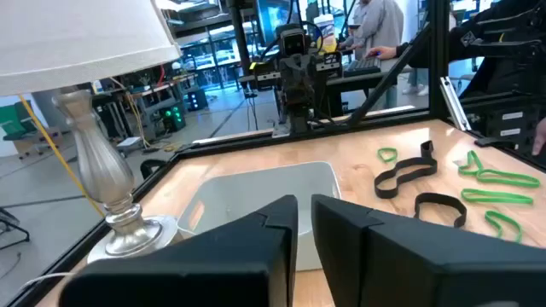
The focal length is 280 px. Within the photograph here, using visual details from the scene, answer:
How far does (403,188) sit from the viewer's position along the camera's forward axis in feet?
1.46

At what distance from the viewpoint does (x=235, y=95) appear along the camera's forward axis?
470.9 cm

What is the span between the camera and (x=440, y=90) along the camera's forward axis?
0.68 metres

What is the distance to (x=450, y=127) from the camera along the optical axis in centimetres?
64.6

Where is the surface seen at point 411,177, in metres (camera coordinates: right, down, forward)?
(0.231, 0.036, 0.465)

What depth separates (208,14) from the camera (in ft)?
14.92

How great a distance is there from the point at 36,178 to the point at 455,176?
4928 mm

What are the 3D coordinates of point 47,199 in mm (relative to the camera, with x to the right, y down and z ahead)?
(-2494, 477, 2989)

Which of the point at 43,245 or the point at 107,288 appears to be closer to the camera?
the point at 107,288

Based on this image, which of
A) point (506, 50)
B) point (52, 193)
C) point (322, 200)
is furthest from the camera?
point (52, 193)

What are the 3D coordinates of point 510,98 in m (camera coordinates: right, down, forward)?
(0.593, -0.146, 0.688)

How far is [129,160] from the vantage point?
357.2 centimetres

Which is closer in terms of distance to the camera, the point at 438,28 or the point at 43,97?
the point at 438,28

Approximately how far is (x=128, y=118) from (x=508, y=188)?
444.3 centimetres

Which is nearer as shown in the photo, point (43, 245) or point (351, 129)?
point (351, 129)

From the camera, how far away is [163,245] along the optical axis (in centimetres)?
37.6

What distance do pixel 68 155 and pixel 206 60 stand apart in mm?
2563

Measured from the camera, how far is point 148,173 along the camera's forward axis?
0.74m

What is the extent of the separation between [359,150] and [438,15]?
1.186 ft

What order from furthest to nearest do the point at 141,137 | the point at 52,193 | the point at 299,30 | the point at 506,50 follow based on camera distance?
the point at 141,137 → the point at 52,193 → the point at 506,50 → the point at 299,30

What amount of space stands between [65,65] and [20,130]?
5.82 metres

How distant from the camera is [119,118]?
3.93 m

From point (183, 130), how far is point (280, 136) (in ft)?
11.59
